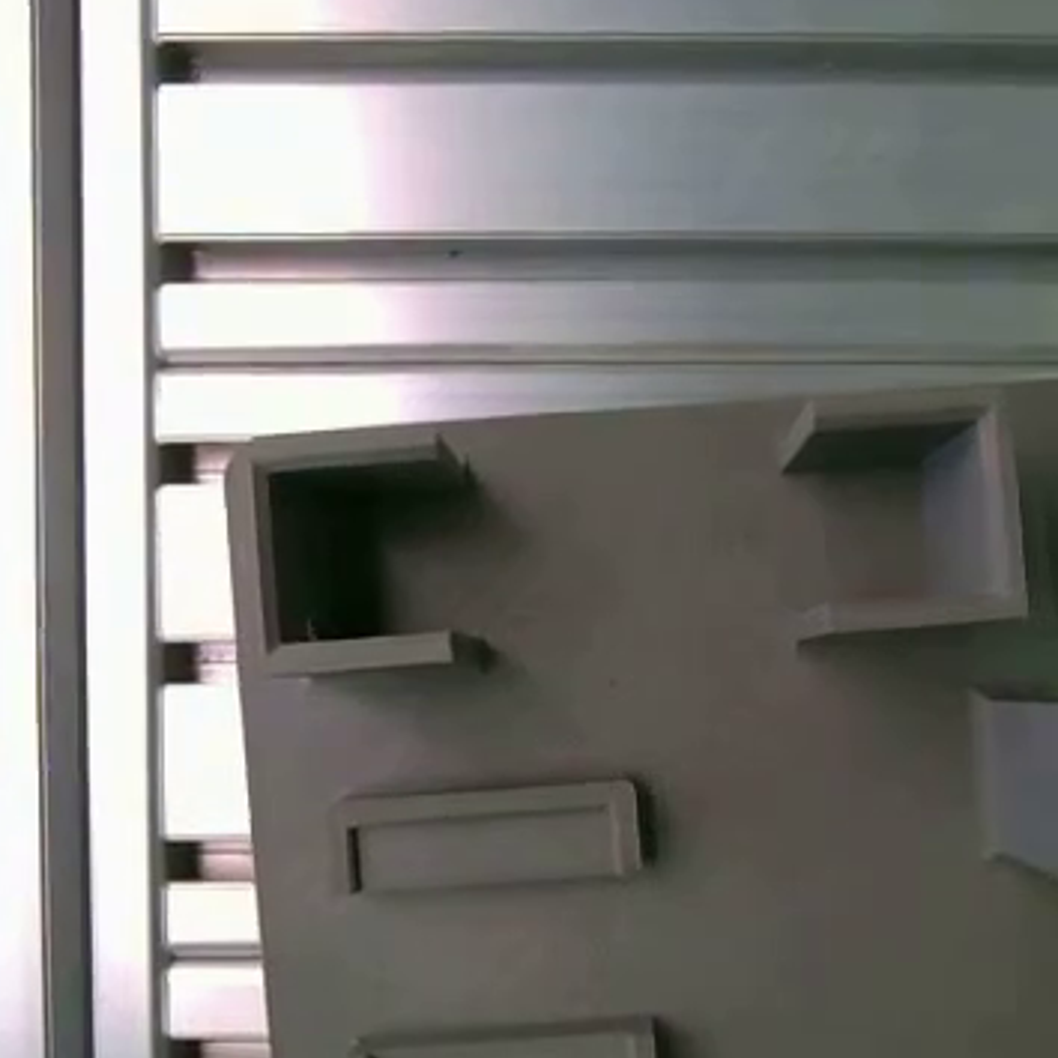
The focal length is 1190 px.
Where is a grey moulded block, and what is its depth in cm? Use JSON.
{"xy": [324, 497], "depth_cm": 21.4}
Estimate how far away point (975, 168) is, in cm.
23.5
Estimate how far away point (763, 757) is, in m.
0.230
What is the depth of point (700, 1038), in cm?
23.1
